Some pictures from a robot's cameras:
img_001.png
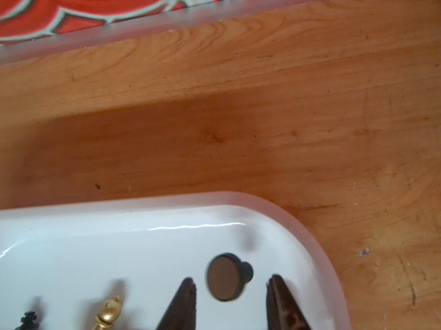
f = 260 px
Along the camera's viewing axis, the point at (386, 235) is one hundred sixty-three millimetres out.
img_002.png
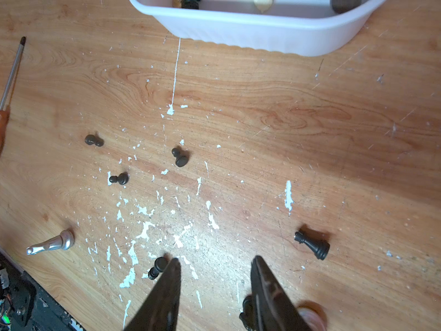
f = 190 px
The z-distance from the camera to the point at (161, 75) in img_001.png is two hundred six millimetres.
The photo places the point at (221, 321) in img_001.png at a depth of one hundred seventy-one millimetres.
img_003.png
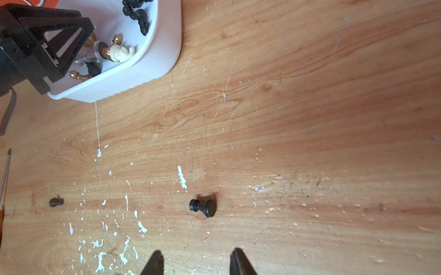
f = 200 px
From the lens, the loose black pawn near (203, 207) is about two hundred fourteen millimetres away.
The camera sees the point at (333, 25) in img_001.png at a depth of one hundred eighty-seven millimetres.
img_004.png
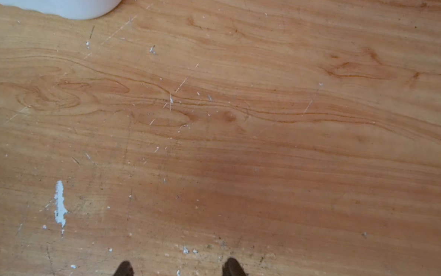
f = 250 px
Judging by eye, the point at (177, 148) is one hundred eighty-six millimetres from the camera.
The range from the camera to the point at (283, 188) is two hundred millimetres.
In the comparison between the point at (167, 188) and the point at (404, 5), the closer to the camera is the point at (167, 188).
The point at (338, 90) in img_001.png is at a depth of one hundred eighty millimetres.
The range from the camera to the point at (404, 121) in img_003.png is one hundred seventy-one millimetres.
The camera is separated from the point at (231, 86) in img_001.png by one hundred ninety-five millimetres.
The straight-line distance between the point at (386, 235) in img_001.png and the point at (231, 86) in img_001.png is one hundred forty-one millimetres.
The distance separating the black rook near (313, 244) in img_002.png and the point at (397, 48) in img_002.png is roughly one hundred seventy-eight millimetres.
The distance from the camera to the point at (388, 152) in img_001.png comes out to one hundred sixty-eight millimetres.
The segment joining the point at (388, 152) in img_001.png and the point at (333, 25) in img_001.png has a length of ninety-seven millimetres.
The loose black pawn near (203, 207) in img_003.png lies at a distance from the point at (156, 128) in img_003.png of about one hundred twenty-five millimetres.
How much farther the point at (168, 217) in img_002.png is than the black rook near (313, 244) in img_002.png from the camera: seventy millimetres.
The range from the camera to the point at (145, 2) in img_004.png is two hundred five millimetres.
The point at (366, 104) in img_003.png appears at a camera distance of one hundred eighty-two millimetres.
